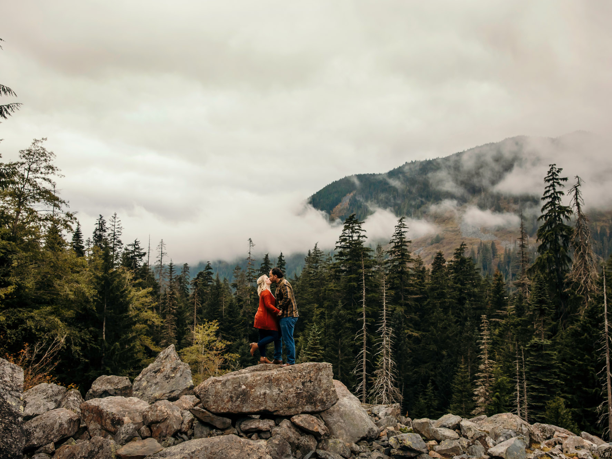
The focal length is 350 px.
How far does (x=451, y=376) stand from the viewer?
4605 cm

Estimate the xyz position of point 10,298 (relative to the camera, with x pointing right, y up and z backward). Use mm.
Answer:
(-18460, -4338, -21287)

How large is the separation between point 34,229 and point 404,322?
145 ft

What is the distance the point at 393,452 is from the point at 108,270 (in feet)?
86.3

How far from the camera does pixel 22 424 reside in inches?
307

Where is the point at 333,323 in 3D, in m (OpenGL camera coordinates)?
(3.50, -12.21, -44.65)

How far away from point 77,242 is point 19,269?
1526 inches

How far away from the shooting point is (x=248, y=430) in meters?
9.45

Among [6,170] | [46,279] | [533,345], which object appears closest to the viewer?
[6,170]

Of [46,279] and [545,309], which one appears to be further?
[545,309]

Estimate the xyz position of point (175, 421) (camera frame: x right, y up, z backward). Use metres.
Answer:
(-3.66, -5.38, -9.59)

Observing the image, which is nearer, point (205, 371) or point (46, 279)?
point (46, 279)

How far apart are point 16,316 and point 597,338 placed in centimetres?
4149

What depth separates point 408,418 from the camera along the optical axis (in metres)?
13.6

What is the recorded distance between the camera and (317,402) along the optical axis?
33.8ft

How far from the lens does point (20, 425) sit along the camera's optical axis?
774cm

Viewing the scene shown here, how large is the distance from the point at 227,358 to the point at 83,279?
22.5 meters

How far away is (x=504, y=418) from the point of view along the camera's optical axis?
42.3ft

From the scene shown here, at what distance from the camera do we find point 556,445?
12.0m

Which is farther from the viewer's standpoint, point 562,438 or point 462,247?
point 462,247

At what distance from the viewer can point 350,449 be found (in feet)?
33.2

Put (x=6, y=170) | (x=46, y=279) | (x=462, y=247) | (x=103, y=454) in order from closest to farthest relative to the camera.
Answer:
(x=103, y=454), (x=6, y=170), (x=46, y=279), (x=462, y=247)

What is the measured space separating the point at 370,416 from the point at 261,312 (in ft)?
18.9
